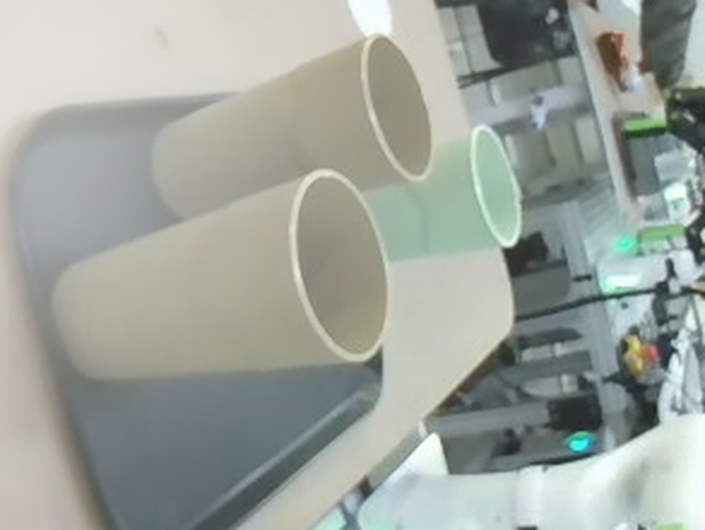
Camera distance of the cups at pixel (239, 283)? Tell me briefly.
That's 0.346 meters.
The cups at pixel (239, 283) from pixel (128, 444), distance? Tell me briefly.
0.139 meters
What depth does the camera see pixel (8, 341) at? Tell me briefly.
Around 0.389 meters.
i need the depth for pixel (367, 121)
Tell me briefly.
Close to 0.404 meters.
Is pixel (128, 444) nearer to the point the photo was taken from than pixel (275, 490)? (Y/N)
Y
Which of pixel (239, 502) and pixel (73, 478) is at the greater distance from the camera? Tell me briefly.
pixel (239, 502)
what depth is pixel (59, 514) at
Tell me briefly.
I'd say 0.394 meters.
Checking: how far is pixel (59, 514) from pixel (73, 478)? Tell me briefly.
About 0.019 meters apart.
